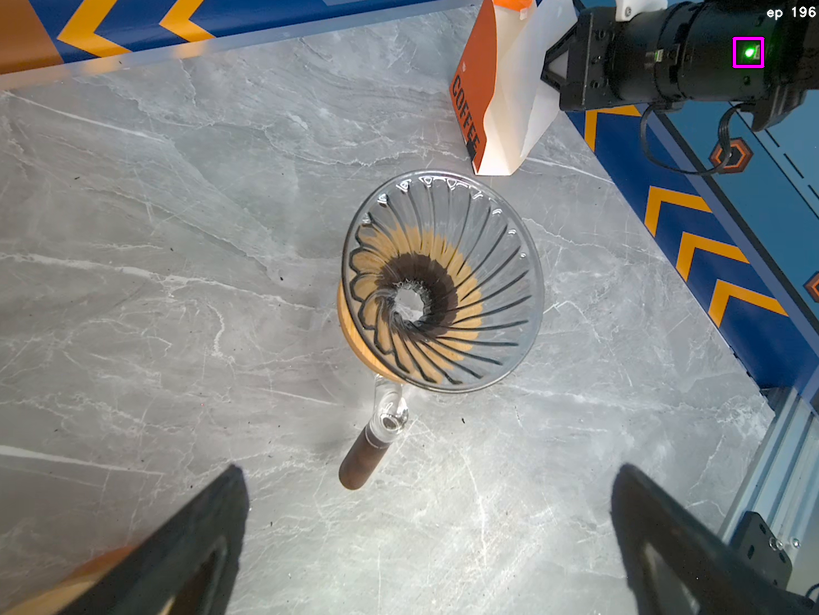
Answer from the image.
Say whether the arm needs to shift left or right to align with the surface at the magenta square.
right
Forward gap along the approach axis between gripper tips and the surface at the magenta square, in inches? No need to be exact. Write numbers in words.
seven inches
